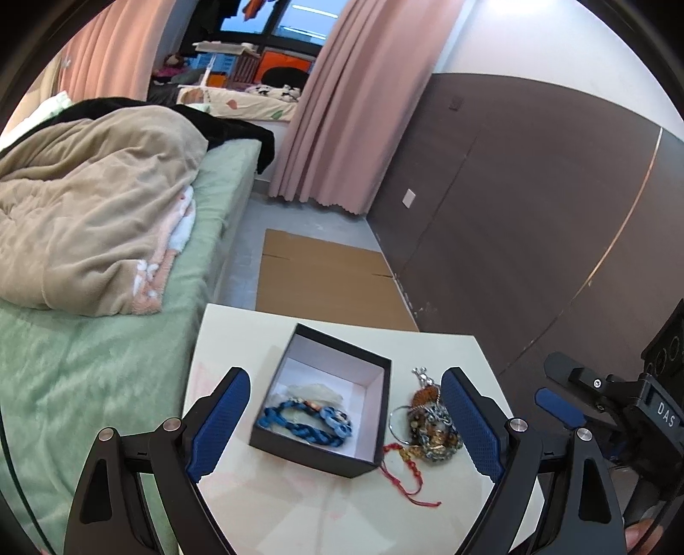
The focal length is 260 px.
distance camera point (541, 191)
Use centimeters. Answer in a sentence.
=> The camera is separated from point (541, 191) by 60.0 centimeters.
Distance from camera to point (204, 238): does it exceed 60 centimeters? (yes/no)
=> no
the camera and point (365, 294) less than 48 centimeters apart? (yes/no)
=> no
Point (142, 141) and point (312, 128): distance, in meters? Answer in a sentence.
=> The Euclidean distance from point (142, 141) to point (312, 128) measures 1.118 meters.
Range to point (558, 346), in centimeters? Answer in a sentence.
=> From the lens, point (558, 346) is about 52.1 centimeters away.
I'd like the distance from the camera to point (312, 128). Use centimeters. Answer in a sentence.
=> The distance between the lens and point (312, 128) is 124.2 centimeters.
